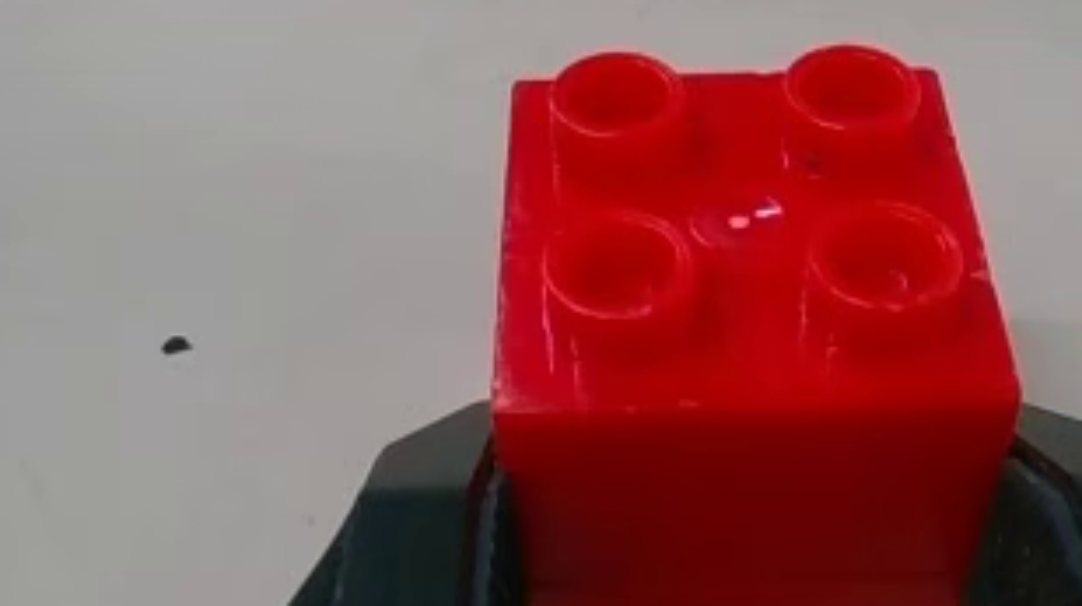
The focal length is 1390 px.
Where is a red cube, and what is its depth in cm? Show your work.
Location: (751, 376)
Edges: (494, 385), (1012, 371)
Span in pixels = √((1012 - 494)² + (385 - 371)²) = 518 px
Actual span ≈ 2.9 cm
Depth = focal length · actual span / span in pixels = 1390 · 2.9 / 518 = 7.8 cm
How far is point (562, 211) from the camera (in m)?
0.088
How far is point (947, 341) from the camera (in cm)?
8.0
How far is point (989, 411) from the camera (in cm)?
7.8
